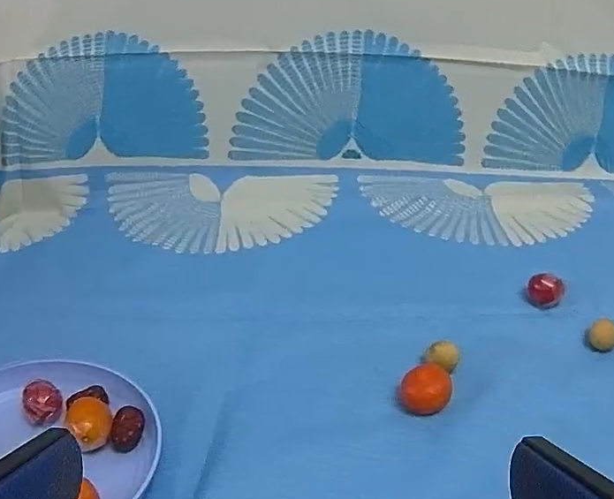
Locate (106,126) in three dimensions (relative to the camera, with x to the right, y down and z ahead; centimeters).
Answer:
(-24.6, -15.3, 77.8)

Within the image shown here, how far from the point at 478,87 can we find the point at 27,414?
606 mm

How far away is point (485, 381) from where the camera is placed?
1.621ft

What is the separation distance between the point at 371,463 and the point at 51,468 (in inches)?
13.66

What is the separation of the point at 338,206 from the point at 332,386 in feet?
0.96

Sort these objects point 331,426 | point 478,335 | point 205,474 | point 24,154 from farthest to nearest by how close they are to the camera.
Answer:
point 24,154
point 478,335
point 331,426
point 205,474

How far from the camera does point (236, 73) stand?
30.06 inches

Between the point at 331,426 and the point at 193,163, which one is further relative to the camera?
the point at 193,163

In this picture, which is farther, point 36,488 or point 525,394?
point 525,394

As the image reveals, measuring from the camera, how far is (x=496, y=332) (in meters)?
0.55

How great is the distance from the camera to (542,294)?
562mm

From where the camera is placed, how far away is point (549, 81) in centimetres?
75.2

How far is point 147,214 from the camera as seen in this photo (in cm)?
75.4

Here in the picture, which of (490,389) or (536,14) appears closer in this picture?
(490,389)

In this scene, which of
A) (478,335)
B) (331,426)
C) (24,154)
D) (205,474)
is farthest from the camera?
(24,154)

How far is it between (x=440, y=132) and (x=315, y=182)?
163 mm

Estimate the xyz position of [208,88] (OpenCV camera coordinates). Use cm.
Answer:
(-11.8, -19.3, 76.8)

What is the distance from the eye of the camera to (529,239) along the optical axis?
2.190 ft

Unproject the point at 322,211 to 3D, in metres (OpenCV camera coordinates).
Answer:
(0.018, -0.043, 0.743)

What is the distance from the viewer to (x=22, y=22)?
2.441 feet

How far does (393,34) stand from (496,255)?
29.1 cm

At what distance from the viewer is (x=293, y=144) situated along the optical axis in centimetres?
79.2

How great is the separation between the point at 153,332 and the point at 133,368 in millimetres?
49
